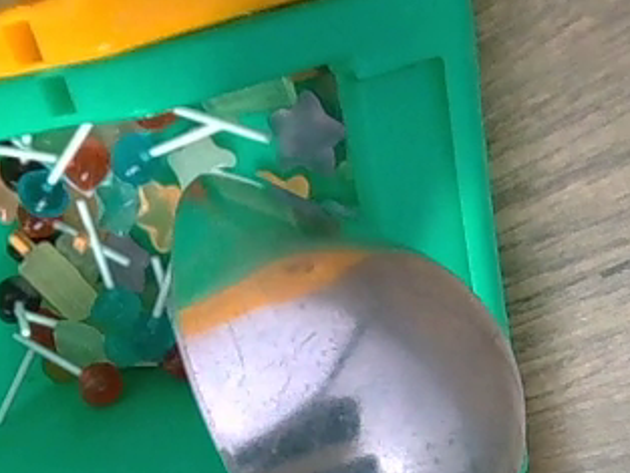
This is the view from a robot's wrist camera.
Which is closer to the camera if you compare the surface at (319,284) and the surface at (574,89)? the surface at (319,284)
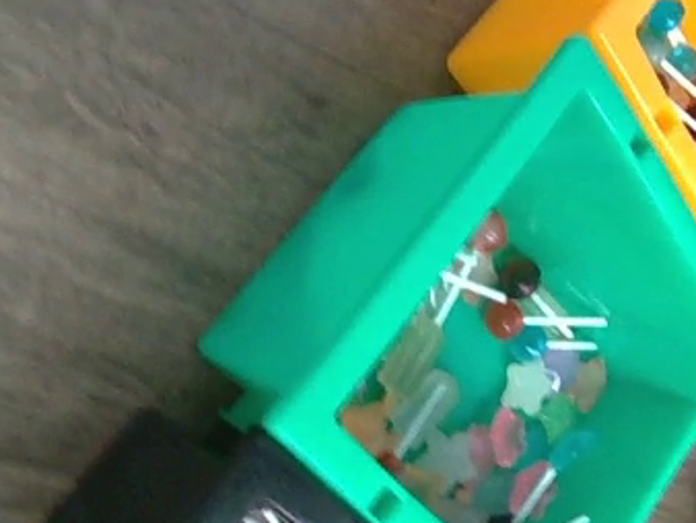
Which is closer to the camera if you compare the surface at (554,153) and the surface at (299,493)? the surface at (299,493)
